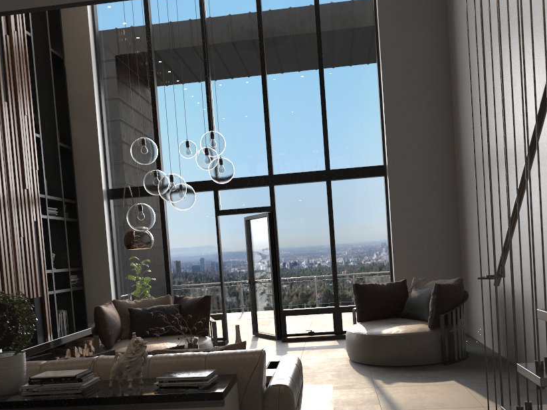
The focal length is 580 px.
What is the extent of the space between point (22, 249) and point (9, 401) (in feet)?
14.8

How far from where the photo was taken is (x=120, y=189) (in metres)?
9.10

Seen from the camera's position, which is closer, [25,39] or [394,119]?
[25,39]

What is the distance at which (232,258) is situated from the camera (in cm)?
2664

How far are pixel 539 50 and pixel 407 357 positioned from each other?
10.5 feet

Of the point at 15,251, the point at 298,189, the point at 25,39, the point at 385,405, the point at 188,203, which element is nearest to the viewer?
the point at 385,405

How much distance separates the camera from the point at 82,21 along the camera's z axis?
9179 mm

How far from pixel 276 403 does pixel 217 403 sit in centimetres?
49

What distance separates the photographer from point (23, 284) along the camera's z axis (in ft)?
22.5

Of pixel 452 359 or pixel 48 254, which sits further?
pixel 48 254

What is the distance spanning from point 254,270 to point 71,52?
14.2ft

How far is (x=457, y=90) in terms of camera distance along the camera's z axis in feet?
26.8

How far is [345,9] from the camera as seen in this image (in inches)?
356

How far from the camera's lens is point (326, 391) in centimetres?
527

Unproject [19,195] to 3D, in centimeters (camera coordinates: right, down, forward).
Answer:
(-304, -11, 702)

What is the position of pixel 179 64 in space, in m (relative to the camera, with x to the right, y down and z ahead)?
(-1.45, -2.13, 9.26)

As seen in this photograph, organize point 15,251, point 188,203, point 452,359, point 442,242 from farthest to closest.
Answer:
point 442,242, point 15,251, point 452,359, point 188,203

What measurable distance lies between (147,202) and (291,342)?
10.2 feet

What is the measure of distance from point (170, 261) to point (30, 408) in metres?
6.26

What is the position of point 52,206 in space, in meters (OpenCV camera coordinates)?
(-3.21, 0.02, 8.52)

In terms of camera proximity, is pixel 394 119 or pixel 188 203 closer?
pixel 188 203

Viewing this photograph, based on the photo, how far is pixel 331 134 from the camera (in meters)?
8.94

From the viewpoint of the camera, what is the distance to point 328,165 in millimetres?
8796
